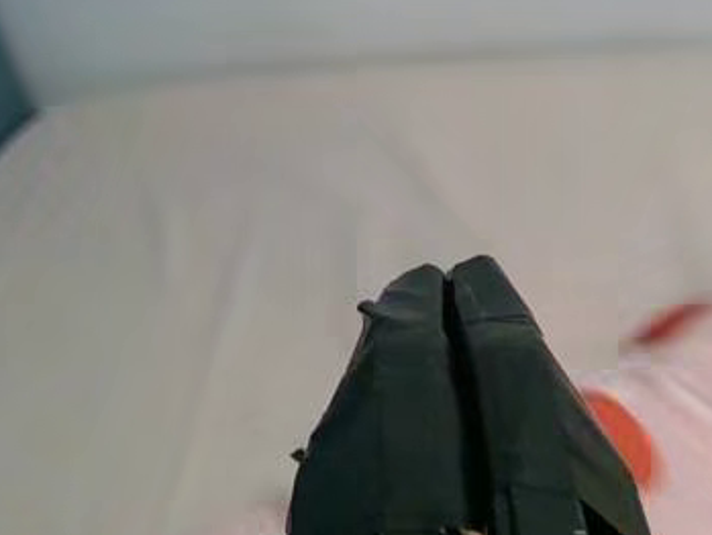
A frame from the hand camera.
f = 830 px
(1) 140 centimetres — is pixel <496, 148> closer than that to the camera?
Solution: Yes
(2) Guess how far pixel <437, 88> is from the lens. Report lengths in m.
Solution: 0.883 metres.
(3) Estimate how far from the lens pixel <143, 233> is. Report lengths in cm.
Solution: It's about 79.1 centimetres away.
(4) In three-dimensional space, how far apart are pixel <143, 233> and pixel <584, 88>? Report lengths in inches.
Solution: It's about 18.2 inches.
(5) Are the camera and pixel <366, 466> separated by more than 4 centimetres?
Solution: Yes
